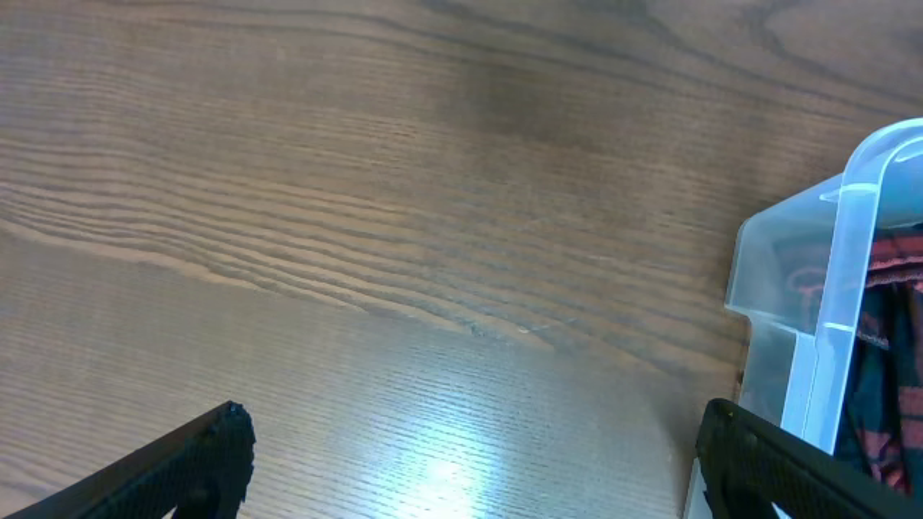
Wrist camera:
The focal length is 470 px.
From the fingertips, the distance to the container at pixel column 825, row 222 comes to 20.5 centimeters.
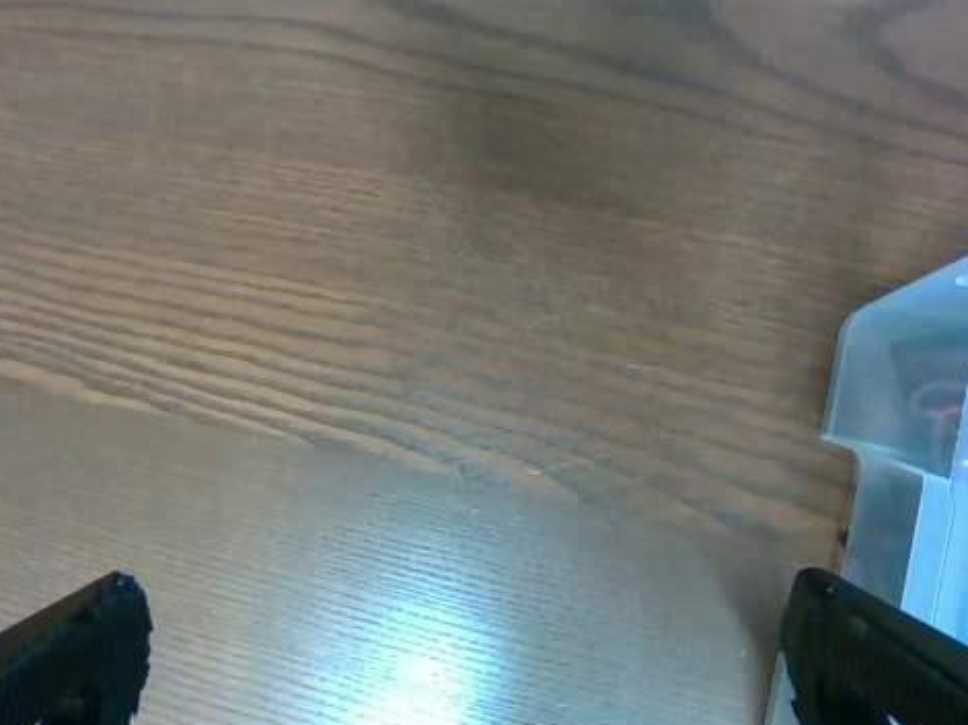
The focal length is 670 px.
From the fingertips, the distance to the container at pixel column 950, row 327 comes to 21.0 centimeters.
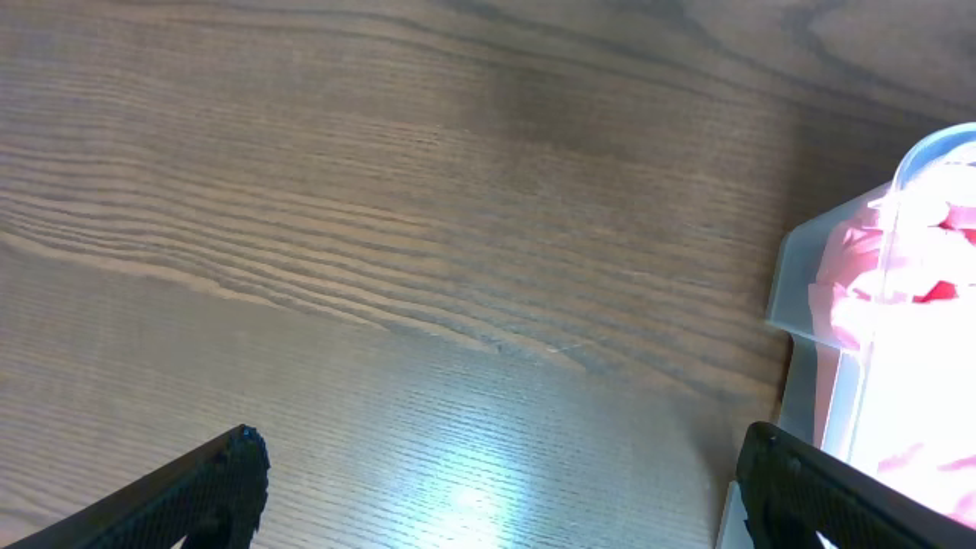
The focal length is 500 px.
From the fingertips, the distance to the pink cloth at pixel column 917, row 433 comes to 24.0 centimeters.
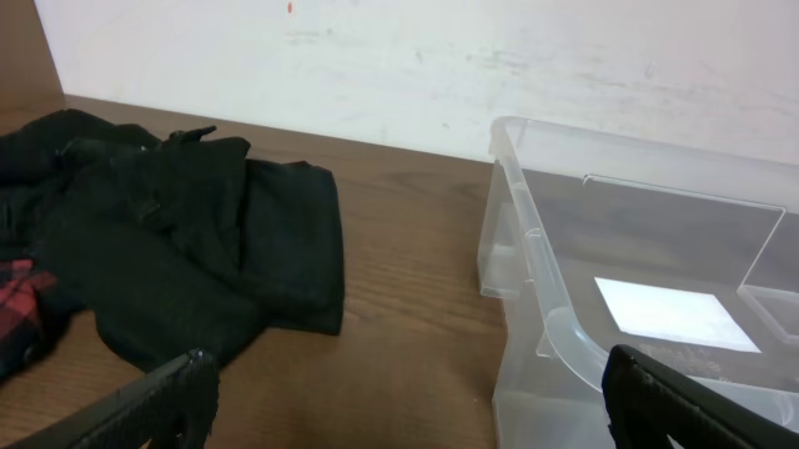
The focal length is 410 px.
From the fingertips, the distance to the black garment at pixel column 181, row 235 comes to 25.7 centimeters.
